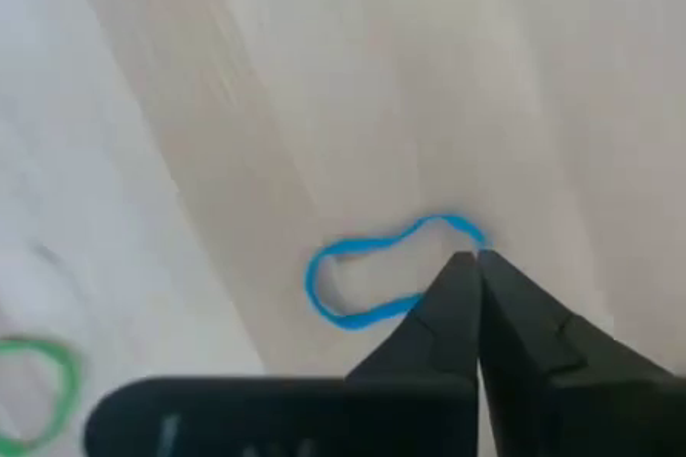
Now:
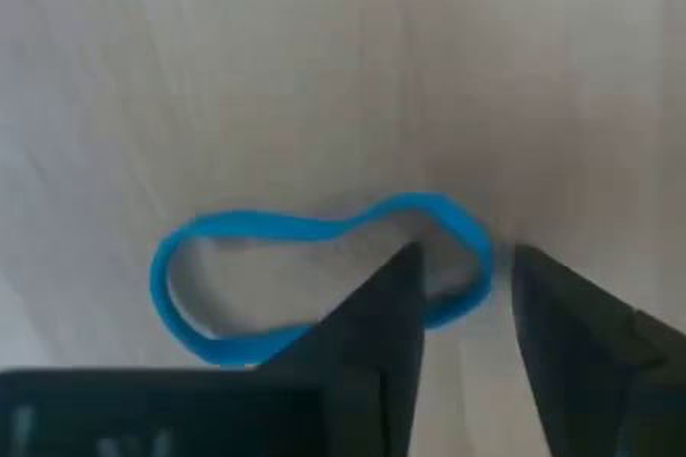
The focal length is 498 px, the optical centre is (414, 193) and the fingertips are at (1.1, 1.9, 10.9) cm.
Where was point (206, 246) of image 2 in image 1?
[331, 261]
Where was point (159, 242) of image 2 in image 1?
[306, 264]
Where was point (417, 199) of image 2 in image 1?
[437, 212]
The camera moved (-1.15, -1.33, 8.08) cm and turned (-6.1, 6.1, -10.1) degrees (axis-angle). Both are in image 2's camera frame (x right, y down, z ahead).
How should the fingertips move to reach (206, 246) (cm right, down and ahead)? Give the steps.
Match in image 1: (331, 261)
Lens distortion: small
Corrected for the turn = (331, 261) rotated by (6.1, -6.1, 10.1) degrees = (270, 188)
Disparity in x = 270 − 206 = 64 px
Pixels from centre = 270 − 414 = -144 px
Depth = (focal length × move right − pixels from centre × move ahead) ÷ disparity = (498 × (-1.15) − (-144) × 8.08) ÷ 64 = (-572.7 − (-1163.52)) ÷ 64 = 590.82 ÷ 64 = 9.2 cm
Right of the camera = (x − centre x) × depth ÷ focal length = (206 − 414) × 9.2 ÷ 498 = -3.8 cm
Down from the camera = (y − centre y) × depth ÷ focal length = (246 − 193) × 9.2 ÷ 498 = 1.0 cm
Offset = (right, down, depth) − fingertips = (-3.8, 1.0, 9.2) − (1.1, 1.9, 10.9) = (-4.9, -0.9, -1.7) cm
Is that point where the fingertips would close? maybe
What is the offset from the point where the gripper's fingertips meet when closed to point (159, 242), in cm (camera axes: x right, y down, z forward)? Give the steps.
Match in image 1: (306, 264)
Lens distortion: small
Corrected for the turn = (306, 264) rotated by (6.1, -6.1, 10.1) degrees = (244, 187)
Disparity in x = 244 − 159 = 85 px
Pixels from centre = 244 − 414 = -170 px
Depth = (focal length × move right − pixels from centre × move ahead) ÷ disparity = (498 × (-1.15) − (-170) × 8.08) ÷ 85 = (-572.7 − (-1373.6)) ÷ 85 = 800.9 ÷ 85 = 9.4 cm
Right of the camera = (x − centre x) × depth ÷ focal length = (159 − 414) × 9.4 ÷ 498 = -4.8 cm
Down from the camera = (y − centre y) × depth ÷ focal length = (242 − 193) × 9.4 ÷ 498 = 0.9 cm
Offset = (right, down, depth) − fingertips = (-4.8, 0.9, 9.4) − (1.1, 1.9, 10.9) = (-5.9, -1.0, -1.5) cm
Is that point where the fingertips would close? no
